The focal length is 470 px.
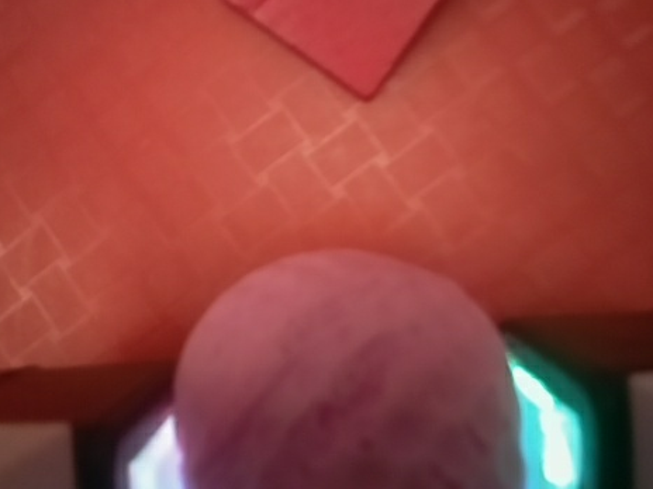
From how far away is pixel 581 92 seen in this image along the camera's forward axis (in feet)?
0.24

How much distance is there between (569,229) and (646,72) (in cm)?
3.1

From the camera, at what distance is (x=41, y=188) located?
74 mm

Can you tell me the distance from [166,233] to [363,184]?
3.2 cm

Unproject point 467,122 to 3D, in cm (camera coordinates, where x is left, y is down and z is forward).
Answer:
(-2.3, -2.0, 7.4)

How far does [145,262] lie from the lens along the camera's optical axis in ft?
0.24

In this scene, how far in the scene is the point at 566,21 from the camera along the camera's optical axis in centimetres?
7.4

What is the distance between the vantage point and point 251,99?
0.07 meters

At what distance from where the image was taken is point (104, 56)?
0.241ft

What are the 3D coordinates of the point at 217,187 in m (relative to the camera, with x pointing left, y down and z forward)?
(0.017, -0.009, 0.074)

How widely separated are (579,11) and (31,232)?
9.8 cm

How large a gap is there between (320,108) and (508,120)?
0.102 feet

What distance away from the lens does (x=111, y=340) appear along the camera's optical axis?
2.93 inches

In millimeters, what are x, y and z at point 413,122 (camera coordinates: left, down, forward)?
(-14, -20, 73)

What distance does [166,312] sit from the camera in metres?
0.07

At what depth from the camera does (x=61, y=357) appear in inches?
2.94

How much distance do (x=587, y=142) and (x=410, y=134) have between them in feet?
0.10
